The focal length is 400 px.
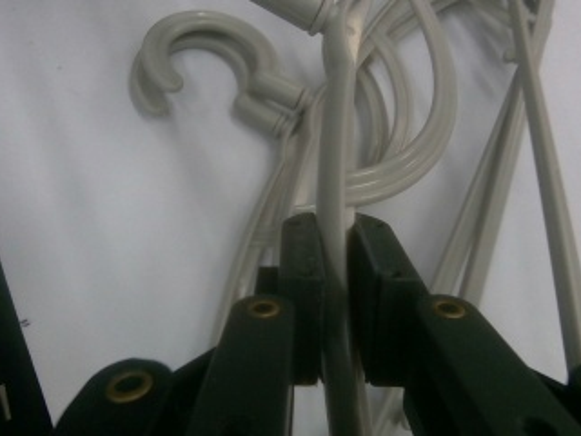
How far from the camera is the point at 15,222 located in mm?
167

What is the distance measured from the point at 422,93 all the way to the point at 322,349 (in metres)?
0.194

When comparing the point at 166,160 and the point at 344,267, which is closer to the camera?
the point at 344,267

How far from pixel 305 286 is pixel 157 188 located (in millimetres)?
130

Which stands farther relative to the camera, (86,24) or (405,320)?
(86,24)

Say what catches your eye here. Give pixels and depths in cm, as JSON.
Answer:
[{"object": "hooks", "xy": [206, 26], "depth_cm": 20.5}]

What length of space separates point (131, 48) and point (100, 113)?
4.0 centimetres

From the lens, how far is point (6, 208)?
168mm

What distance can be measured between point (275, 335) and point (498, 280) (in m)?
0.187

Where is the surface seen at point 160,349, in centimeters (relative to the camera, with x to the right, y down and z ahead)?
(-5.5, 5.6, 16.7)

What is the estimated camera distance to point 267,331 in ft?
0.208

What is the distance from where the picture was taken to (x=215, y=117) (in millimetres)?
200

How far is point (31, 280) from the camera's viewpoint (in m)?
0.163

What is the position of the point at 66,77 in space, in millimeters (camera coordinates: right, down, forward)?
(-107, -67, 189)

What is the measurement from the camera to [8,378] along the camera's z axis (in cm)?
17.5

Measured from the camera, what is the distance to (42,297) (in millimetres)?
163

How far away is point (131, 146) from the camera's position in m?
0.187

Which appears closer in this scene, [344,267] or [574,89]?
[344,267]
